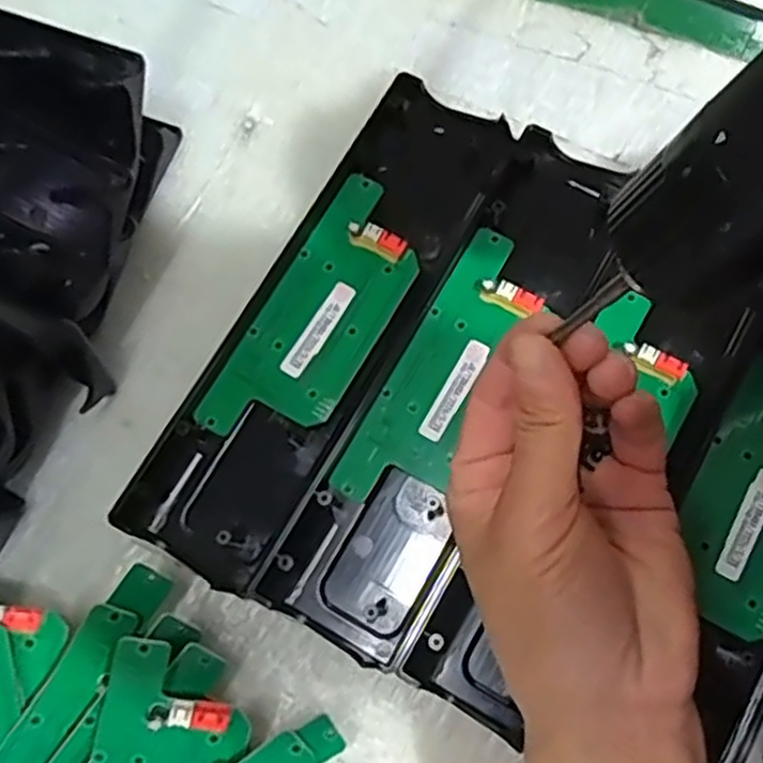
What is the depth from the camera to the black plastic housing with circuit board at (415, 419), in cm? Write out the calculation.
Edge pixels: (580, 164), (322, 633)
Actual size parallel to the image plane ~ 24.0 cm
Apparent size = sqrt((580 - 322)**2 + (633 - 164)**2) = 535 px
Focal length ~ 750 px
Depth = focal length * actual size / apparent size = 750 * 24.0 / 535 = 33.6 cm
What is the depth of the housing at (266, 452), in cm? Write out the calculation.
Edge pixels: (457, 111), (175, 559)
Actual size parallel to the image plane ~ 24.4 cm
Apparent size = sqrt((457 - 175)**2 + (559 - 111)**2) = 529 px
Depth = focal length * actual size / apparent size = 750 * 24.4 / 529 = 34.6 cm
